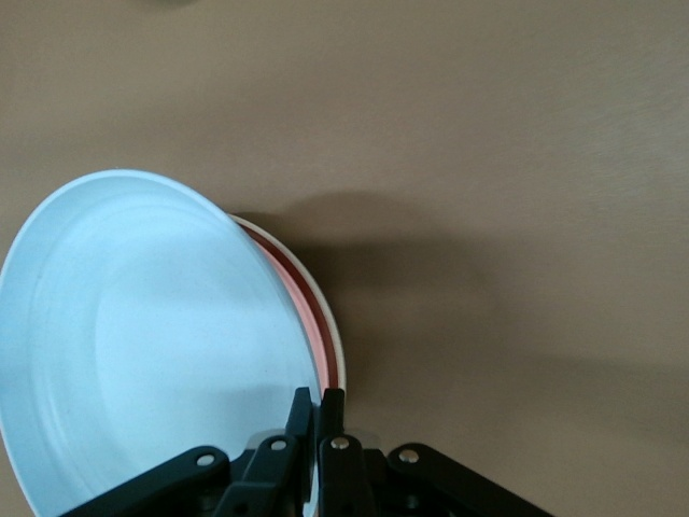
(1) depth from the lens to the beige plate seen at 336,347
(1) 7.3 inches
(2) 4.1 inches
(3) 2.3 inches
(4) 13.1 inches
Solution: (1) 7.3 inches
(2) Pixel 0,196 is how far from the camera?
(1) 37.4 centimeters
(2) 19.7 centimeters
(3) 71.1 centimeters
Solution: (1) 37.4 centimeters
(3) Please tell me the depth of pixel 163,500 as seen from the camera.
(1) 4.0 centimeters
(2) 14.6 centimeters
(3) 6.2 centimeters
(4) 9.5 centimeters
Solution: (4) 9.5 centimeters
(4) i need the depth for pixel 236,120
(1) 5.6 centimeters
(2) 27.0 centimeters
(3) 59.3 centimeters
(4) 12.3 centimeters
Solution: (2) 27.0 centimeters
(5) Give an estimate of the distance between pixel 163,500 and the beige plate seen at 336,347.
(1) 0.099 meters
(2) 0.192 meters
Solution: (1) 0.099 meters
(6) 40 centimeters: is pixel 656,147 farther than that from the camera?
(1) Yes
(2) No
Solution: (2) No
